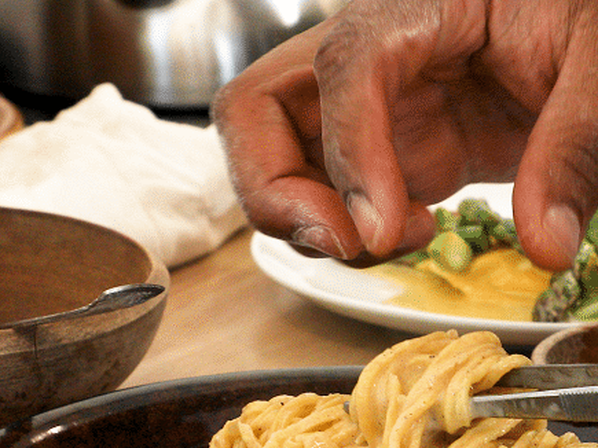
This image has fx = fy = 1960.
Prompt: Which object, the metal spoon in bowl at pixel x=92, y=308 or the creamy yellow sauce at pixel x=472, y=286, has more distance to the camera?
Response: The creamy yellow sauce

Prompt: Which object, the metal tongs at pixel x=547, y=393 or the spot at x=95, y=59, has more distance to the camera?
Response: The spot at x=95, y=59

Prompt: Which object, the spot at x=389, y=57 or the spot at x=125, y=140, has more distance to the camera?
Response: The spot at x=125, y=140

